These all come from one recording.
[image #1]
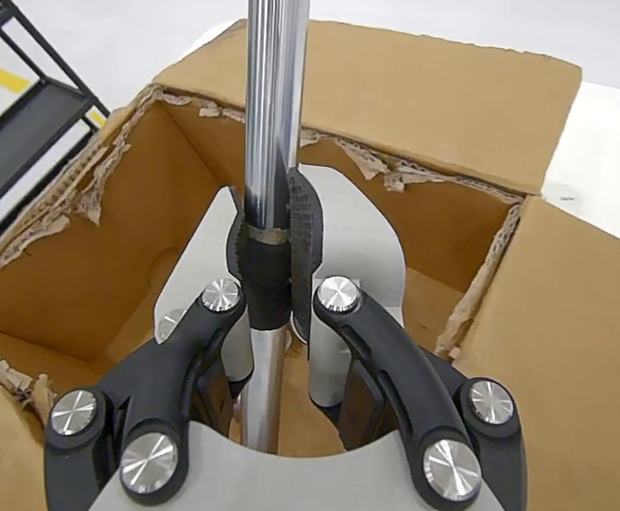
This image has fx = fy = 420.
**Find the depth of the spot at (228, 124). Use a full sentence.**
The distance between the lens and the spot at (228, 124) is 30.8 cm.

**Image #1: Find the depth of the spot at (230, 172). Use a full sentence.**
The estimated depth of the spot at (230, 172) from the camera is 38.3 cm.

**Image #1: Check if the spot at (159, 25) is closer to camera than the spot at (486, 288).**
no

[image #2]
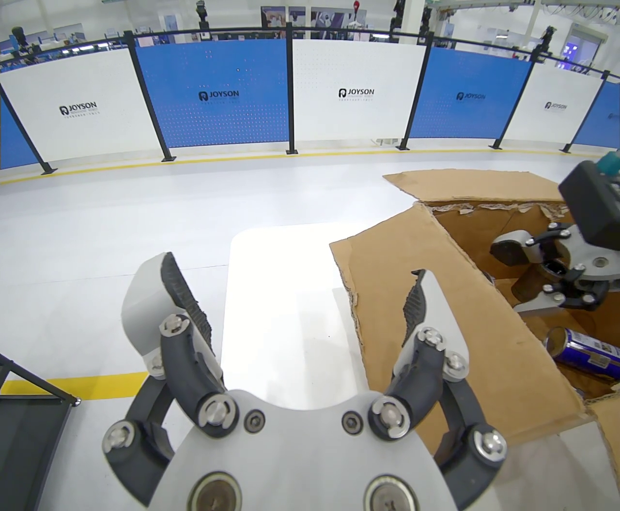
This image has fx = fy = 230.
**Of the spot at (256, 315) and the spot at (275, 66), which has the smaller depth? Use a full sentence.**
Of the spot at (256, 315) and the spot at (275, 66), the one in front from the camera's view is the spot at (256, 315).

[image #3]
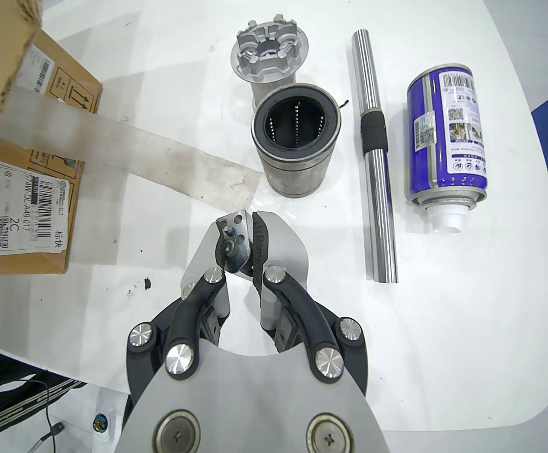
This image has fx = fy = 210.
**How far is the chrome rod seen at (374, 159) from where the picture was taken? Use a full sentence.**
The range from the camera to the chrome rod seen at (374, 159) is 15.4 cm.

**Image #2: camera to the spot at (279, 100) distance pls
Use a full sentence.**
The spot at (279, 100) is at a depth of 241.2 cm.

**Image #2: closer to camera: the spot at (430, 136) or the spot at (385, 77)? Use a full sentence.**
Depth-wise, of the spot at (430, 136) and the spot at (385, 77), the nearer is the spot at (385, 77).

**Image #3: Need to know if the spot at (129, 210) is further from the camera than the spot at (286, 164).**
yes

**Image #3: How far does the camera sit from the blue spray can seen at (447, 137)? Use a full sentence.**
The z-distance from the camera to the blue spray can seen at (447, 137) is 11.8 cm.

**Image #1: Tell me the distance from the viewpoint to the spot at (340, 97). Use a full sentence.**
The spot at (340, 97) has a depth from the camera of 26.4 cm.

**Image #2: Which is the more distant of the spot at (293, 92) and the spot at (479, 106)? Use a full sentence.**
Ranking the spot at (293, 92) and the spot at (479, 106) by depth, the farther comes out as the spot at (479, 106).

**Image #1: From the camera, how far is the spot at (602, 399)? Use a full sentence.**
The z-distance from the camera to the spot at (602, 399) is 17.7 cm.

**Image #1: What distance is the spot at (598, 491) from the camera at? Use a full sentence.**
The estimated depth of the spot at (598, 491) from the camera is 16.7 cm.

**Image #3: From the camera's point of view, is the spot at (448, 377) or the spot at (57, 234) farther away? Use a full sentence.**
Between the spot at (57, 234) and the spot at (448, 377), the greater distance from the camera belongs to the spot at (57, 234).

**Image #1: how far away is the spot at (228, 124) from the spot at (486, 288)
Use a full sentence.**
The spot at (228, 124) lies at a distance from the spot at (486, 288) of about 21.4 cm.

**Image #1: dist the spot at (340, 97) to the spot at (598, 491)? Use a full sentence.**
The Euclidean distance from the spot at (340, 97) to the spot at (598, 491) measures 23.5 cm.

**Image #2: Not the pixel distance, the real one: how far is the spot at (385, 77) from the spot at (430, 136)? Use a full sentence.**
The real-world distance between the spot at (385, 77) and the spot at (430, 136) is approximately 98.1 cm.

